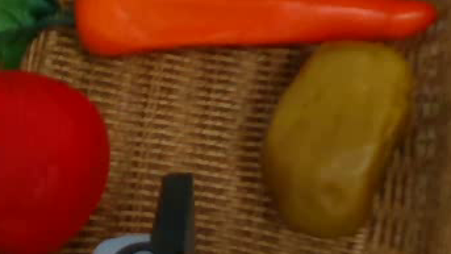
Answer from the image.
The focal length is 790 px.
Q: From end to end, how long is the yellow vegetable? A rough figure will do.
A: Lengthwise, the yellow vegetable comes in at around 91 millimeters.
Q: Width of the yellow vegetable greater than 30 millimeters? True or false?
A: true
